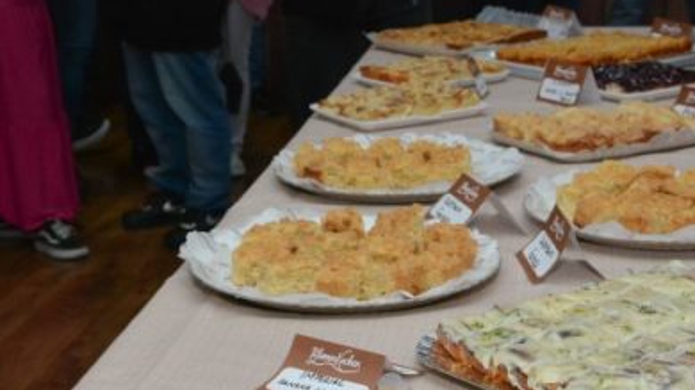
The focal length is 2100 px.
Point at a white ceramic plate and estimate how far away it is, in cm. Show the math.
Position in the image: (223, 250)
Edge pixels: (180, 257), (490, 278)
Apparent span = sqrt((490 - 180)^2 + (278 - 257)^2) = 311 px
Actual span ≈ 34.3 cm
Depth = focal length * actual span / apparent span = 2100 * 34.3 / 311 = 231.6 cm
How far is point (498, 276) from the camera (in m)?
2.337
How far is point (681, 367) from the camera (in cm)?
194.0
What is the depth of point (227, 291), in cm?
225.0
